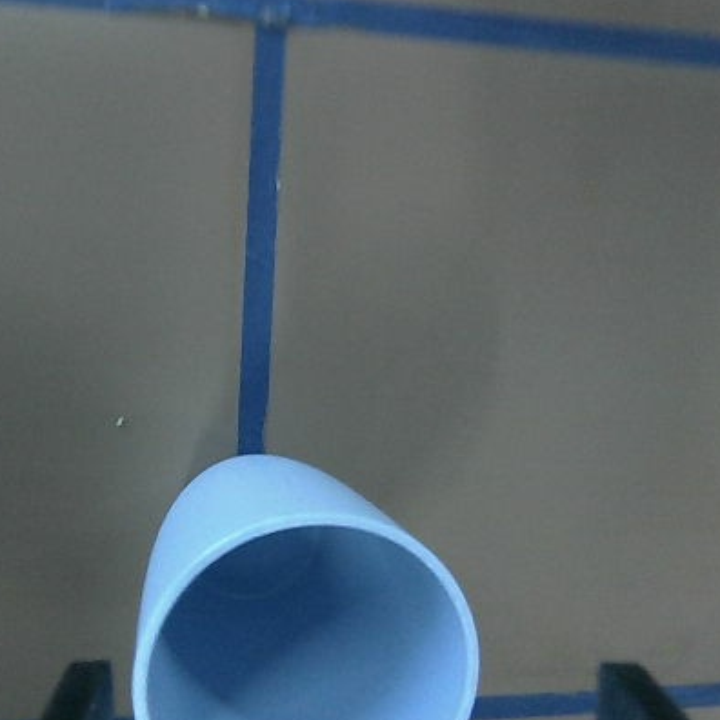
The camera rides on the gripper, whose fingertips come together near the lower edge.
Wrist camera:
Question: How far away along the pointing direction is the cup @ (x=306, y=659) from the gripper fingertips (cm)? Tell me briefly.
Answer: Looks like 9.9 cm.

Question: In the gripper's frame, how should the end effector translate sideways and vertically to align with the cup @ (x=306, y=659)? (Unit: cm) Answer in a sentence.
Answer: Move 0.6 cm left and 3.9 cm down.

